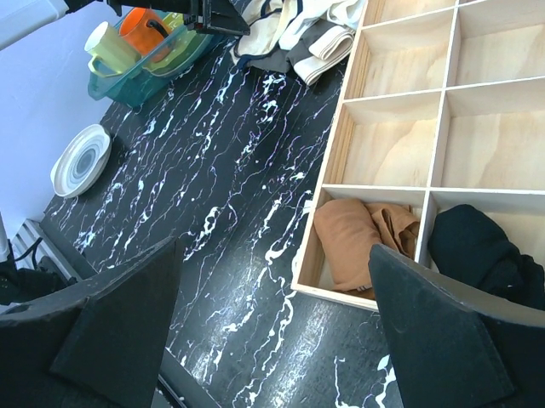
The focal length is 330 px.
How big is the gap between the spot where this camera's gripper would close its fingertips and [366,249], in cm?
18.0

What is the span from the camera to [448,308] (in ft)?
0.262

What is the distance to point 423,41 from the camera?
1.332ft

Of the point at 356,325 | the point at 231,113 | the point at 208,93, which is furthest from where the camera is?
the point at 208,93

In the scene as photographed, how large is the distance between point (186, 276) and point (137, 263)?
0.383 m

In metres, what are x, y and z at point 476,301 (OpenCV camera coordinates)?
(0.049, 0.023, 0.081)

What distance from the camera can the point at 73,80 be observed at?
0.811 metres

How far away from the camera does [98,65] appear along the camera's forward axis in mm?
743

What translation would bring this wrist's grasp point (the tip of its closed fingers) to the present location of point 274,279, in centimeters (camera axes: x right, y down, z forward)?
(0.0, 6.7, 25.4)

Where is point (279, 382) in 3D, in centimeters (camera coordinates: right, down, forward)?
(0.4, 18.6, 35.2)

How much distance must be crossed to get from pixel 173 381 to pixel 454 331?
0.435 meters

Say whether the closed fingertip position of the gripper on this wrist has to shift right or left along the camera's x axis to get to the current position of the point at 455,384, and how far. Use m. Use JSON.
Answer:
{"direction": "right", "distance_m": 0.044}

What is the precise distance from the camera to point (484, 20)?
360 mm

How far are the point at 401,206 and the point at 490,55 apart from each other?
20.4cm

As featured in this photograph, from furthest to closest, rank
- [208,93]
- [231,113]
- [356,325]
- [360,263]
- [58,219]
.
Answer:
1. [58,219]
2. [208,93]
3. [231,113]
4. [356,325]
5. [360,263]

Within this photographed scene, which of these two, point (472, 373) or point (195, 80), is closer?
point (472, 373)

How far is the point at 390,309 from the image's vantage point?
0.397 feet

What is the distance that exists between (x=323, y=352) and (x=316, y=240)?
11.5cm

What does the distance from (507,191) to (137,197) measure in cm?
57.0

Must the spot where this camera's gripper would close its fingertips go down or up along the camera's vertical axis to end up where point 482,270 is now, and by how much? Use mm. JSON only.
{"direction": "down", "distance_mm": 27}

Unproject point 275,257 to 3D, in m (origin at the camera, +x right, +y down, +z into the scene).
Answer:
(0.000, 0.061, 0.415)

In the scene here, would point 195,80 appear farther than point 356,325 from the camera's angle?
Yes

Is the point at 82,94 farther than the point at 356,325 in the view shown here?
Yes

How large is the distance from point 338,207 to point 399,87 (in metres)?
0.188

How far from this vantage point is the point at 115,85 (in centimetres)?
68.2

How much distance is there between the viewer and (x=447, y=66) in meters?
0.333

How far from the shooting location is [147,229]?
0.568m
